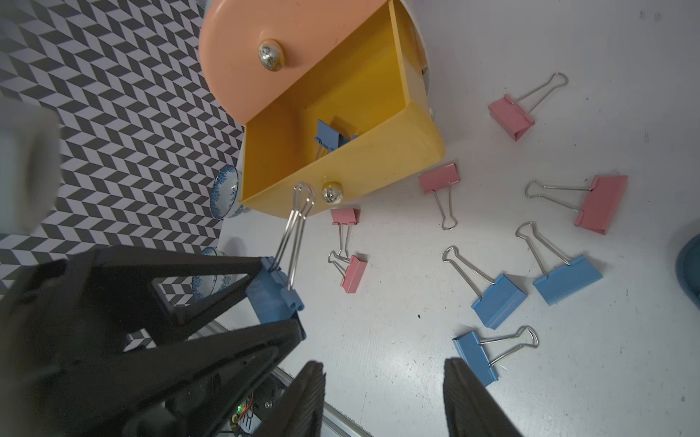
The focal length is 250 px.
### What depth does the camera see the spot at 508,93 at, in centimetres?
Roughly 29.8 centimetres

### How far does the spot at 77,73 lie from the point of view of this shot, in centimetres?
Roughly 47.4 centimetres

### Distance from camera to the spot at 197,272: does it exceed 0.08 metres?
Yes

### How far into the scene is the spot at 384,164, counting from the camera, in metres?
Roughly 0.232 metres

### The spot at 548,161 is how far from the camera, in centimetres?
Roughly 26.3 centimetres

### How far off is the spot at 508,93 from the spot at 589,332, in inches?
Roughly 10.0 inches

